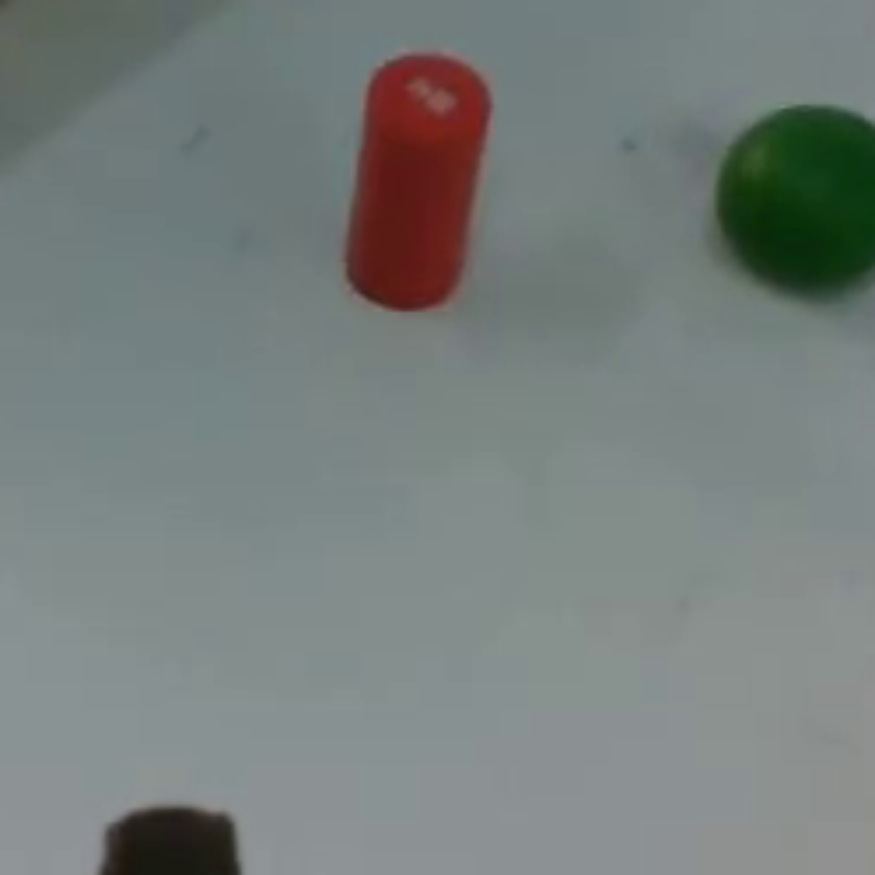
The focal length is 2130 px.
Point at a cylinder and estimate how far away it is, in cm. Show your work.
Position in the image: (428, 106)
Edge pixels: (359, 174), (473, 189)
Apparent size = sqrt((473 - 359)**2 + (189 - 174)**2) = 115 px
Real size ~ 2.7 cm
Depth = focal length * real size / apparent size = 2130 * 2.7 / 115 = 50.0 cm
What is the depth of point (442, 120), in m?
0.482
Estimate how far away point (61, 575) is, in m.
0.474
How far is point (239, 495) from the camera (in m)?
0.489
